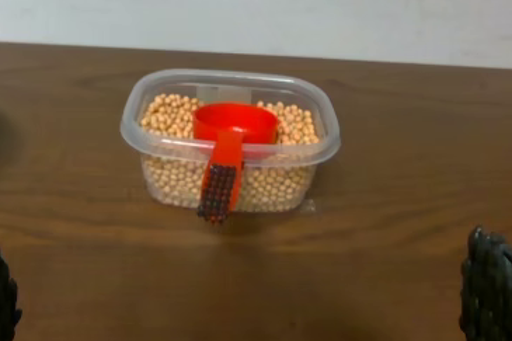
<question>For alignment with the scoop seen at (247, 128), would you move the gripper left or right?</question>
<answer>Right.</answer>
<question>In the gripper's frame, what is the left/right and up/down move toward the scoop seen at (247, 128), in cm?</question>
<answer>Right by 1.3 centimeters; down by 7.6 centimeters.</answer>
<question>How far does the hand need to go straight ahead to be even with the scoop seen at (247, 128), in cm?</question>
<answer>~24.3 centimeters.</answer>
